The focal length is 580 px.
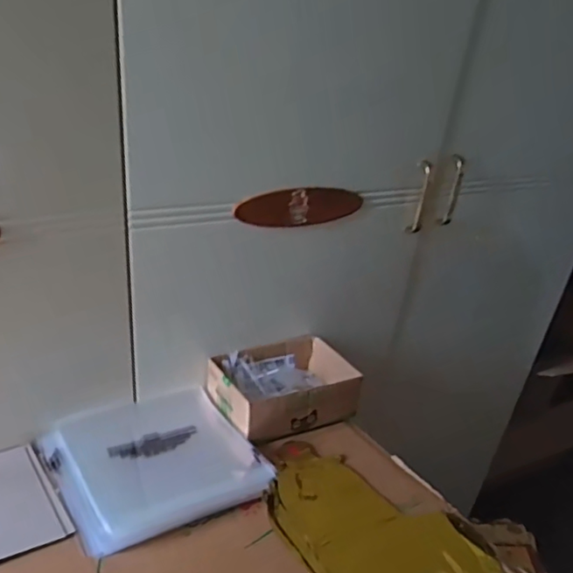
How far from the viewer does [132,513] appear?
60.1 centimetres

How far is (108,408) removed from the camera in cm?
73.9

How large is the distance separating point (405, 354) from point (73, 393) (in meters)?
0.75

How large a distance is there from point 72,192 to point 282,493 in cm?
42.0

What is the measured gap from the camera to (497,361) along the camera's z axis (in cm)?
125.1

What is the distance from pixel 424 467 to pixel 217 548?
902 millimetres

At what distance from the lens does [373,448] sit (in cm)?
77.3

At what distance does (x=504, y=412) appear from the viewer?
1.35 meters

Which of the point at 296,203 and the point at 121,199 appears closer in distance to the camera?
the point at 121,199

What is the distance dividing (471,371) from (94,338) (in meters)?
0.86

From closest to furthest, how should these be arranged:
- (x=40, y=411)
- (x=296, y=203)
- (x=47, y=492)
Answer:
(x=47, y=492) < (x=40, y=411) < (x=296, y=203)

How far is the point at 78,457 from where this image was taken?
66.7 centimetres

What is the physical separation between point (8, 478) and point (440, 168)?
70.9 centimetres

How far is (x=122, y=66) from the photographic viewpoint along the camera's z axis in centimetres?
60.9

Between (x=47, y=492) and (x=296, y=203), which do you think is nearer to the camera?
(x=47, y=492)

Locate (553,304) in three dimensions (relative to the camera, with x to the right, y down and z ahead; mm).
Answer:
(560, 48, 1226)

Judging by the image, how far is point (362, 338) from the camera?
104.8 centimetres

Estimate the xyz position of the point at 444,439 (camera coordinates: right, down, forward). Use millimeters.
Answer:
(379, 371, 1337)

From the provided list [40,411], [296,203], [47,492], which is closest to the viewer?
[47,492]

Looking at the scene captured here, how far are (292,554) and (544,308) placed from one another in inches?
33.67

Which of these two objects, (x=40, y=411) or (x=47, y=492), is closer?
(x=47, y=492)

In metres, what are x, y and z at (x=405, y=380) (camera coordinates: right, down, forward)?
(0.269, 0.219, 1.287)

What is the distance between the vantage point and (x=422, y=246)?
947mm
